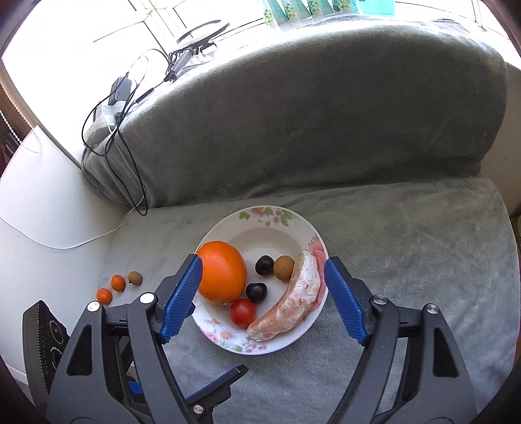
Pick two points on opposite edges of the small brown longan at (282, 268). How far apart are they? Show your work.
Physical size ≈ 2.8 cm
Edges: (279, 279), (287, 255)
Size in the image = sqrt((287 - 279)^2 + (279 - 255)^2) = 25 px
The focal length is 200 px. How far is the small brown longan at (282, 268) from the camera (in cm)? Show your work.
Distance from the camera = focal length * physical size / size in the image = 200 * 2.8 / 25 = 22.4 cm
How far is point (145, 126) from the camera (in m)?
0.241
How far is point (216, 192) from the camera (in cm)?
36.2
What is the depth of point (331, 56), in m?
0.140
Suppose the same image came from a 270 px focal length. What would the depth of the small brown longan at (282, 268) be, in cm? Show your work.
Distance from the camera = focal length * physical size / size in the image = 270 * 2.8 / 25 = 30.2 cm
